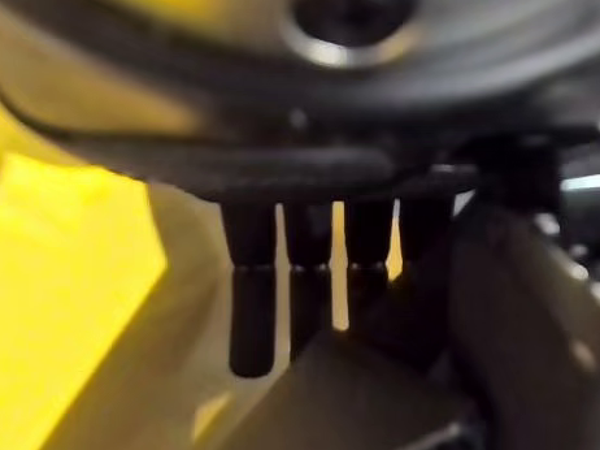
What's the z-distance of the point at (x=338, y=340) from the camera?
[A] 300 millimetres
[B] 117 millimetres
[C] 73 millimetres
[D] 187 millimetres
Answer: C
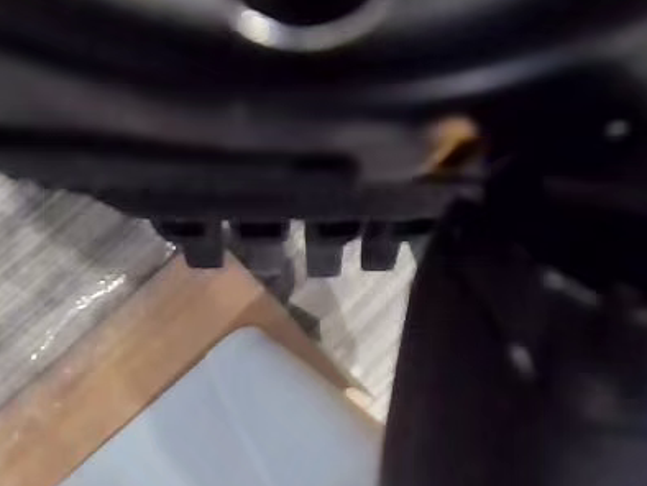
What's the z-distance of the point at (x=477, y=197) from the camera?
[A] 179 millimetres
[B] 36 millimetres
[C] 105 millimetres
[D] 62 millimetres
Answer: D
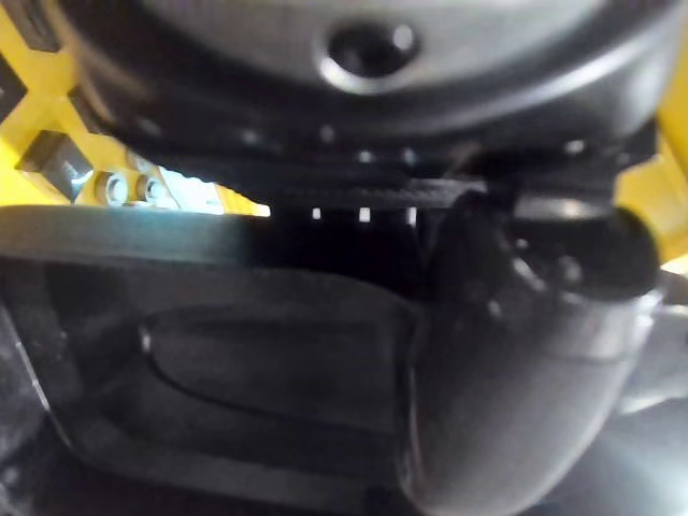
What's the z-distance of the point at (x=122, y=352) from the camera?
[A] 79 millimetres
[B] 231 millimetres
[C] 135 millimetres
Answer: C
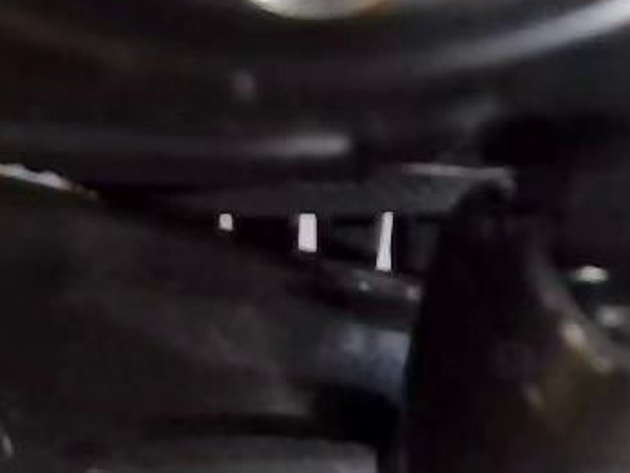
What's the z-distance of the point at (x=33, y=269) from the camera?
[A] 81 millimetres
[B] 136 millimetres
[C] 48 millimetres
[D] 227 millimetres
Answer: A
